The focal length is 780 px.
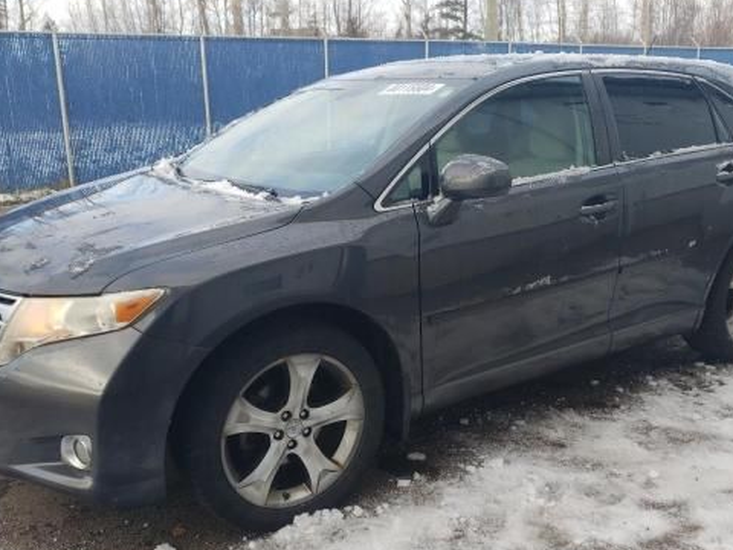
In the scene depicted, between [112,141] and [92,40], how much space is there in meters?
1.44

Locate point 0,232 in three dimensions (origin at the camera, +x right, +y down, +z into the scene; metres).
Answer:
(-1.45, -0.17, 3.13)

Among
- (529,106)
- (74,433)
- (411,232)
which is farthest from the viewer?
(529,106)

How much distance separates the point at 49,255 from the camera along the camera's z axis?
272 cm

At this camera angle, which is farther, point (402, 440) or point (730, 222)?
point (730, 222)

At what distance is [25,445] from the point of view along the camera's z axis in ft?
8.38

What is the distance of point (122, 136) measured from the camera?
11884mm

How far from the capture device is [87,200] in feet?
11.1

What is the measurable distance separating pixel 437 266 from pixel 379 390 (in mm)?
533

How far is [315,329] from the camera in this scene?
2.80 m

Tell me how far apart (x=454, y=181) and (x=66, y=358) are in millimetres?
1514

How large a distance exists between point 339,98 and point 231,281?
1.60 metres

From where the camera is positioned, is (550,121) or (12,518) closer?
(12,518)

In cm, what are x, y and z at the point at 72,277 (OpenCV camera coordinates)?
(-95, 1, 254)

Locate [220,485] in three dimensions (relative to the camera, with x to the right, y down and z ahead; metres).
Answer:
(-0.50, 0.73, 2.69)

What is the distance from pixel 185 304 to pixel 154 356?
0.62 feet

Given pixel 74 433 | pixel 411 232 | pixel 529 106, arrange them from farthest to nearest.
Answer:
pixel 529 106
pixel 411 232
pixel 74 433

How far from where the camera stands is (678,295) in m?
4.03

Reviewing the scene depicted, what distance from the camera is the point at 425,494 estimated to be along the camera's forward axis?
311cm

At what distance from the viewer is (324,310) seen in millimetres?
2850

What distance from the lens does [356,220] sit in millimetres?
2892

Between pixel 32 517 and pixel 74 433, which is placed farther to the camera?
pixel 32 517

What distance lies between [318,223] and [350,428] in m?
0.80
